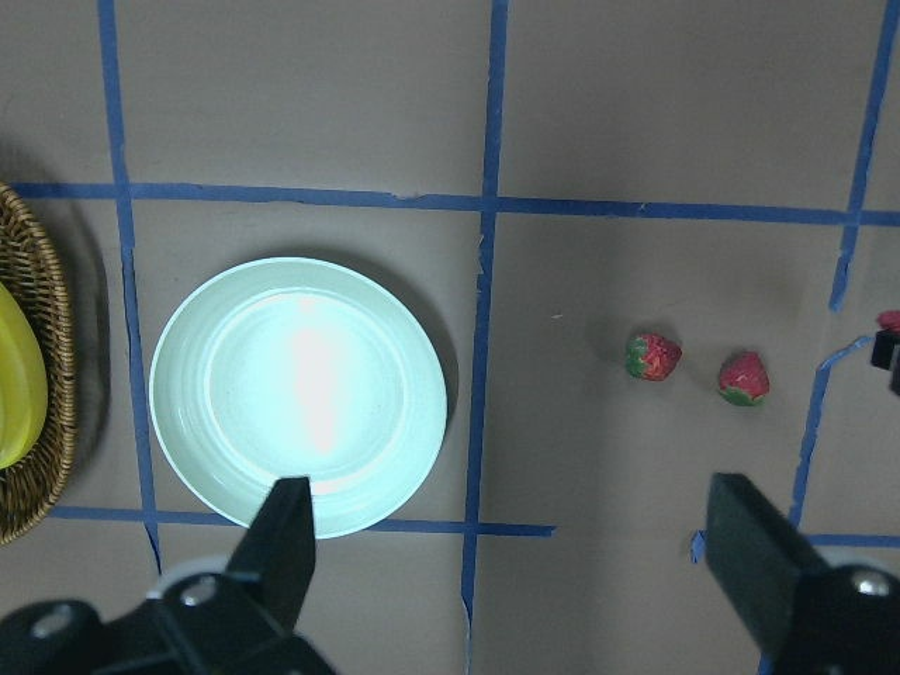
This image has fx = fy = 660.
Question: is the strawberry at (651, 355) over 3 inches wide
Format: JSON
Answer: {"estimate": false}

